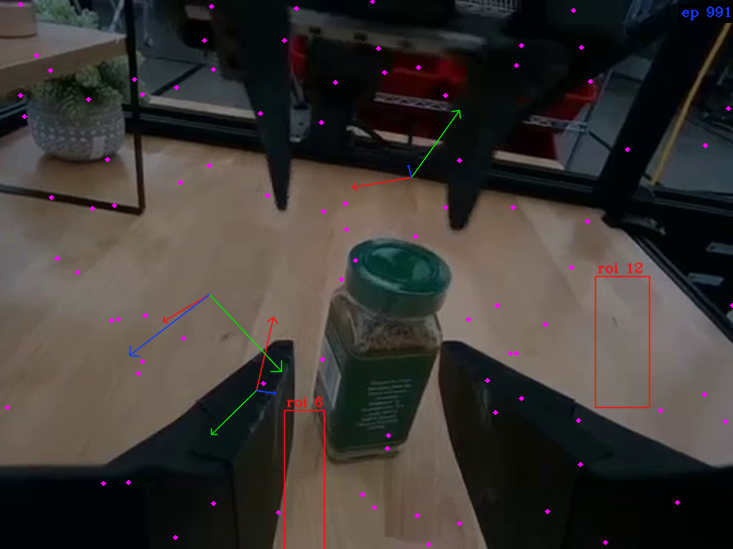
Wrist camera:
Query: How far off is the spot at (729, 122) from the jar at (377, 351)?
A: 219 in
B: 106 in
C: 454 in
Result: A
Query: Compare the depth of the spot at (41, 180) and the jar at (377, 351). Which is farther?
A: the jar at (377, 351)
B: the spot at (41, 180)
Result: B
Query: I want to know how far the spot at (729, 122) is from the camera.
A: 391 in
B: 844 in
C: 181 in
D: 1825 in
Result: C
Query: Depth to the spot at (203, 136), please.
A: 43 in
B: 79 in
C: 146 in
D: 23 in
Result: D
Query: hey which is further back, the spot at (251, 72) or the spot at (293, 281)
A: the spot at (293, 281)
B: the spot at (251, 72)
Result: A
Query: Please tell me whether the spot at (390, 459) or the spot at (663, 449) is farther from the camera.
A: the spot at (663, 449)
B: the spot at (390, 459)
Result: B
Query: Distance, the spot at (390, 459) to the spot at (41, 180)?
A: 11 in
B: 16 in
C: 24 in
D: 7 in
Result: B
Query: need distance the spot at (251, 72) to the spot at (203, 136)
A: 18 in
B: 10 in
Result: A
